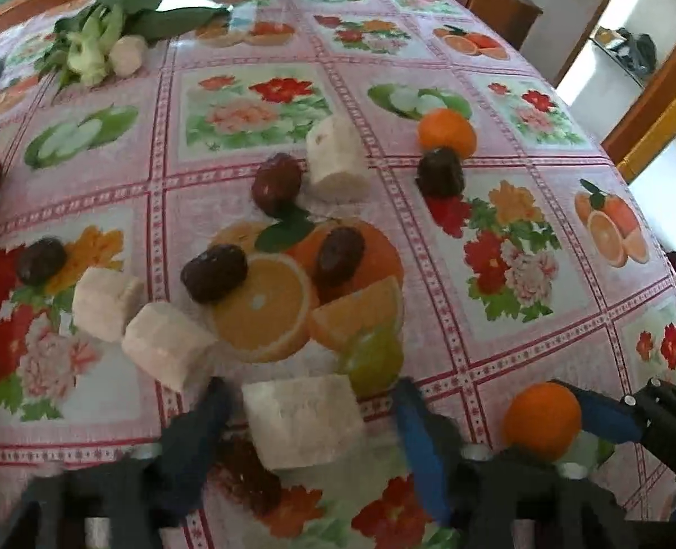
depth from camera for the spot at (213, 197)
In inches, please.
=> 6.1
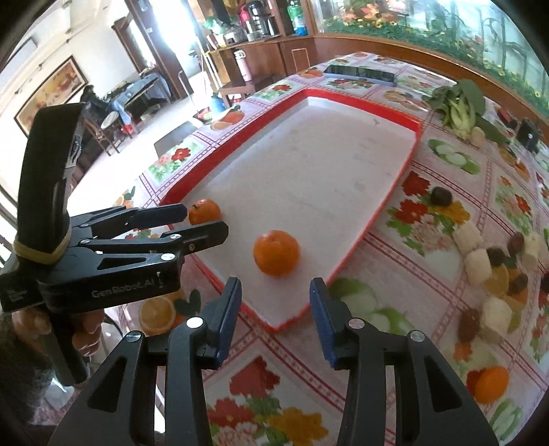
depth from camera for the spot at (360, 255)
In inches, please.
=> 6.6
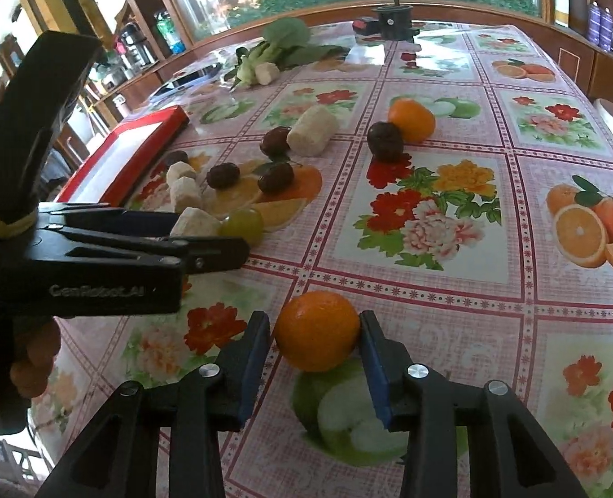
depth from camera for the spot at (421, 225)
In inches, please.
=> 5.7
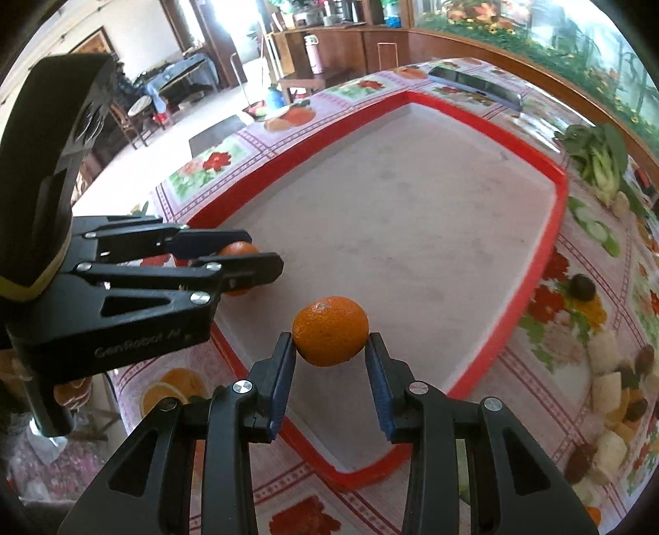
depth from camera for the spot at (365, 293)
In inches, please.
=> 6.0
